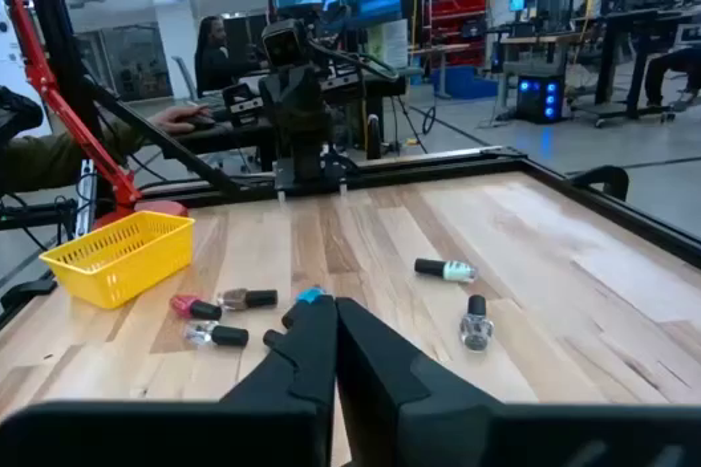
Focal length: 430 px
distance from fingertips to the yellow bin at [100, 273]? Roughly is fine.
about 0.40 metres
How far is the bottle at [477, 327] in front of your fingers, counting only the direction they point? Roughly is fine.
about 0.22 metres
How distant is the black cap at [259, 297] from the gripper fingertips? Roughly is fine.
about 0.34 metres
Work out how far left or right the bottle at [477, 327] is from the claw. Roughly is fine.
0.15 metres right
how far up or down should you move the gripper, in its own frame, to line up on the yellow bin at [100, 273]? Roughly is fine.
0.13 metres down
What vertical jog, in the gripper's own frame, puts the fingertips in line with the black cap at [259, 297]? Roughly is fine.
0.16 metres down
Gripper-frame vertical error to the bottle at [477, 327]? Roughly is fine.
0.14 metres down
